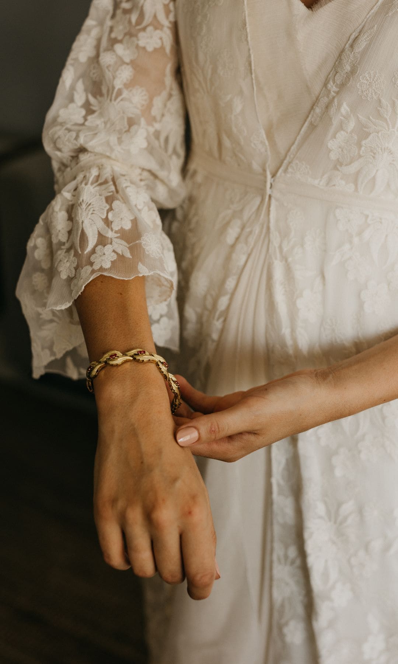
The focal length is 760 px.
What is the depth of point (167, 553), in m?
0.510
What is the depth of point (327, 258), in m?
0.651
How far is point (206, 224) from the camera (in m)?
0.733
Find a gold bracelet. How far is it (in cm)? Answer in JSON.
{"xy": [138, 358], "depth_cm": 56.0}
